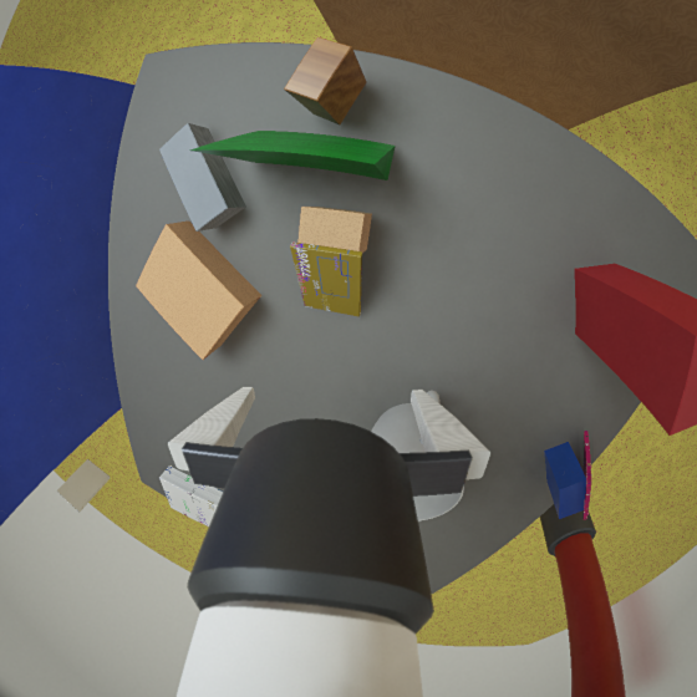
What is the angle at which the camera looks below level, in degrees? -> 62
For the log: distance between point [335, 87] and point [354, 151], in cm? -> 5.4
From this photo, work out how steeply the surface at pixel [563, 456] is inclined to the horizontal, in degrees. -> 90
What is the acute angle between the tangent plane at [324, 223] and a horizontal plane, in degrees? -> 0
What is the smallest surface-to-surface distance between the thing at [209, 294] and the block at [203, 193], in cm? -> 1.6
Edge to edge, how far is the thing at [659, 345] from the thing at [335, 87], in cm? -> 23.3
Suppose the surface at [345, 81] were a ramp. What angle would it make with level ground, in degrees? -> 90
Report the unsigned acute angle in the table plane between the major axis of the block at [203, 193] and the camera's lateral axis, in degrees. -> 64
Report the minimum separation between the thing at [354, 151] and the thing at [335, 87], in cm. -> 1.0
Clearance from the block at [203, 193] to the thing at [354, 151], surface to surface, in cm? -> 2.5
